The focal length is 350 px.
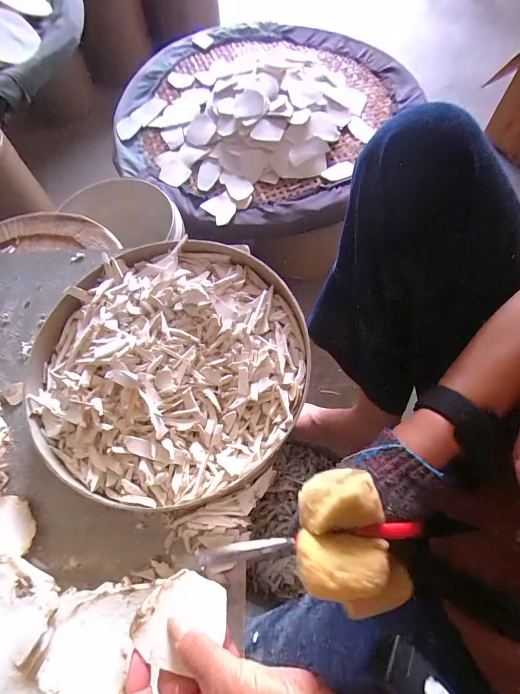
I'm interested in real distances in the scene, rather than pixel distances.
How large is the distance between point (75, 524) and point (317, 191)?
77.2 centimetres

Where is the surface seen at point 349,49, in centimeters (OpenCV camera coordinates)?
(21.9, -72.8, 84.8)

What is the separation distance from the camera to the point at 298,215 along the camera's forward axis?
774 mm

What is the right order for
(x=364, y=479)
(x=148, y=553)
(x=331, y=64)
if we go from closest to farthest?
1. (x=364, y=479)
2. (x=148, y=553)
3. (x=331, y=64)

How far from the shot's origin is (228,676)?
20.9cm

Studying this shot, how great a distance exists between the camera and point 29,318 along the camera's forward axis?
1.484 feet

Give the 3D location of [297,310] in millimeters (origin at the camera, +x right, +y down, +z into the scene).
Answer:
(42, -42, 392)

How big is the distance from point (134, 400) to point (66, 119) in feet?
3.99

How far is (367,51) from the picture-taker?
852mm

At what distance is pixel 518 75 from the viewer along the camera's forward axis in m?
0.99

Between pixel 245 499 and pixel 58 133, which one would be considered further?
pixel 58 133

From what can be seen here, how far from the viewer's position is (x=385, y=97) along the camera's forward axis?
2.843ft

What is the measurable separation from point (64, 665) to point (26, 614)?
0.186 ft

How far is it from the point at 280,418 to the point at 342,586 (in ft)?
0.54

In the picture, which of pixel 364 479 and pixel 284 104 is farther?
pixel 284 104

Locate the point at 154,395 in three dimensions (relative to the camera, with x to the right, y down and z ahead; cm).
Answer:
(-11.0, 5.0, 35.8)

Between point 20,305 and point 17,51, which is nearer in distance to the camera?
point 20,305

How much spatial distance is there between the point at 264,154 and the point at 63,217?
49.6cm

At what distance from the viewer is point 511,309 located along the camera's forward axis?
27.9cm

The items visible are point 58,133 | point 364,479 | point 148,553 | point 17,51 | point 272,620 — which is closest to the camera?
point 364,479

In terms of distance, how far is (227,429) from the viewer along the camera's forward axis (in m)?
0.36

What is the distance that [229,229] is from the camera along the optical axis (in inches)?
32.36

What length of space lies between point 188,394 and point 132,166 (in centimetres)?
80.1
